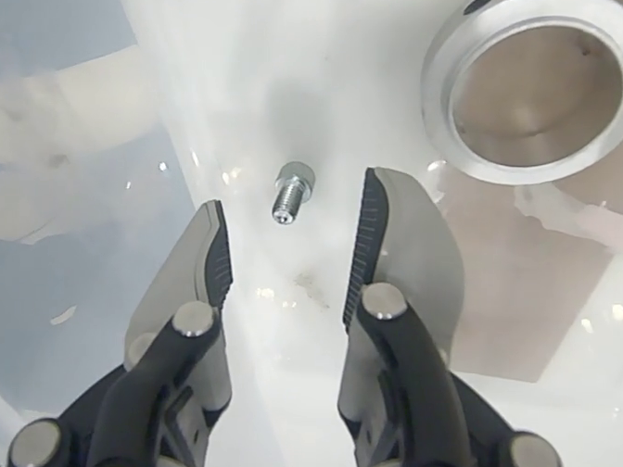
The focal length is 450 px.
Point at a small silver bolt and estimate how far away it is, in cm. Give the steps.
Location: (287, 191)
Opposite edges: (282, 224), (301, 162)
Span in pixels = sqrt((301 - 282)**2 + (224 - 162)**2) = 65 px
Actual span ~ 2.2 cm
Distance from the camera = focal length * actual span / span in pixels = 450 * 2.2 / 65 = 15.2 cm
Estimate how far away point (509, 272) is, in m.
0.158
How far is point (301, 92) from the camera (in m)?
0.130
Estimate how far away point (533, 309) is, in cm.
16.6
